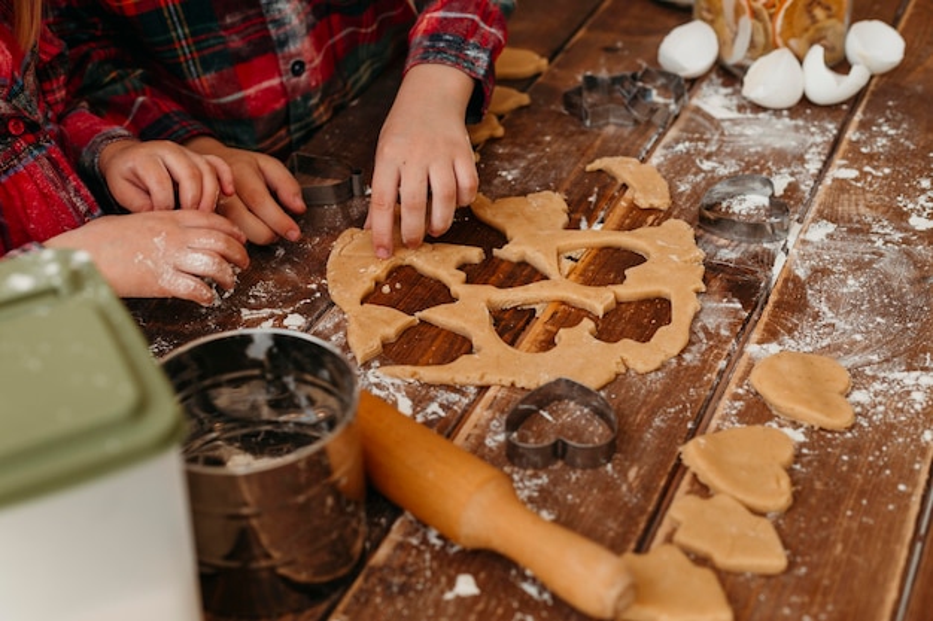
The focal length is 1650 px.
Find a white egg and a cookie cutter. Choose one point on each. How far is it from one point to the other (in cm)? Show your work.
White egg: pixel (830, 79), depth ≈ 131.0 cm
Cookie cutter: pixel (626, 99), depth ≈ 131.5 cm
Offset across the image ≈ 16.2 cm
Depth offset = 131.5 − 131.0 = 0.5 cm
Distance = √(offset across the image² + depth offset²) = √(16.2² + 0.5²) = 16.2 cm
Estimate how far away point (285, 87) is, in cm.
134.8
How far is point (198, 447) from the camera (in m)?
0.912
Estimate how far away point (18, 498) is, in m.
0.717
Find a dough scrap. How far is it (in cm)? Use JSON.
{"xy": [543, 255], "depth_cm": 111.6}
